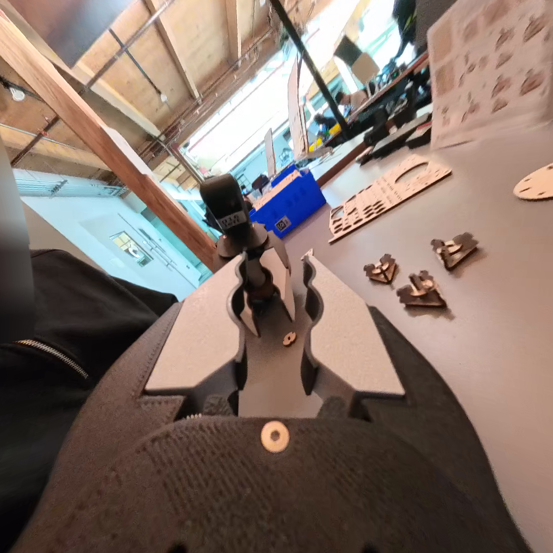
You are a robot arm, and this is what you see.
Q: Estimate depth: the point at [433, 170]. Use centimeters. A rough figure will do. Don't use digits.
A: thirty-four centimetres
Q: What depth does the camera see the point at [377, 300] at, in centimeters? A rough figure will do. Don't use digits.
A: twenty-two centimetres
Q: Where along the depth axis is the point at [11, 540], counting from the camera, in centimeters? A rough figure will do. Don't use digits.
A: sixteen centimetres
Q: distance camera the point at [95, 91]
Use centimeters. A rough figure will do. Don't use digits.
A: three hundred thirteen centimetres
Q: does the point at [417, 305] sit further than 41 centimetres away from the lens
A: no
Q: How far is the point at [254, 371] from where the picture was taken, in centimeters? A rough figure will do. Don't use digits.
A: twenty-six centimetres
Q: In this picture, how far from the camera is the point at [344, 56], in centimeters? A rough figure will do. Don't use digits.
A: two hundred thirty-two centimetres
